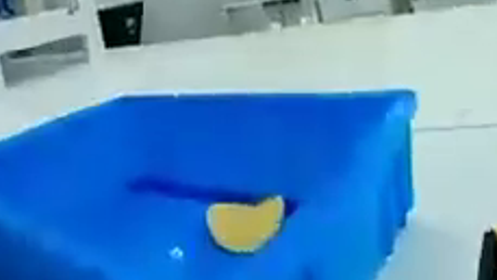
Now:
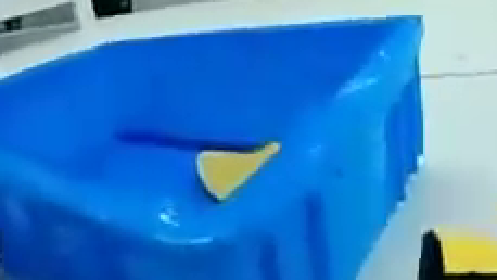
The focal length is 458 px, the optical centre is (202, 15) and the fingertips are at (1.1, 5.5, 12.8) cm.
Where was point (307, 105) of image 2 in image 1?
[307, 166]
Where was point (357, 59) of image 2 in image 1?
[358, 131]
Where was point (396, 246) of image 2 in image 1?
out of view
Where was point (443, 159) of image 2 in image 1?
[436, 211]
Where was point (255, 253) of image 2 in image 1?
out of view
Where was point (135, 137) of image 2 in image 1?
[146, 186]
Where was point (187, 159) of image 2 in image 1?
[197, 211]
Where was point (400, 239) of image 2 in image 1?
out of view
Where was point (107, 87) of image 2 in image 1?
[118, 143]
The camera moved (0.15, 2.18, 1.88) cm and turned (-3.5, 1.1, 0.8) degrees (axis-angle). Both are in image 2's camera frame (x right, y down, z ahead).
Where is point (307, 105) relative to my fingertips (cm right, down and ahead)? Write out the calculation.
In image 1: (307, 166)
Lens distortion: too large to triangulate
Estimated depth ≈ 23.1 cm
Right of the camera ≈ 5.5 cm
Down from the camera ≈ 4.7 cm
From the fingertips = (right, down, depth) - fingertips = (5.5, 4.7, 23.1) - (1.1, 5.5, 12.8) = (4.4, -0.8, 10.3) cm
Between the fingers? no
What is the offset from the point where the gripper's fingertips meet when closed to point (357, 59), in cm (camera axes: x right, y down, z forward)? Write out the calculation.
In image 1: (358, 131)
Lens distortion: too large to triangulate
Estimated depth ≈ 21.0 cm
Right of the camera ≈ 7.4 cm
Down from the camera ≈ 2.1 cm
From the fingertips = (right, down, depth) - fingertips = (7.4, 2.1, 21.0) - (1.1, 5.5, 12.8) = (6.3, -3.4, 8.2) cm
Between the fingers? no
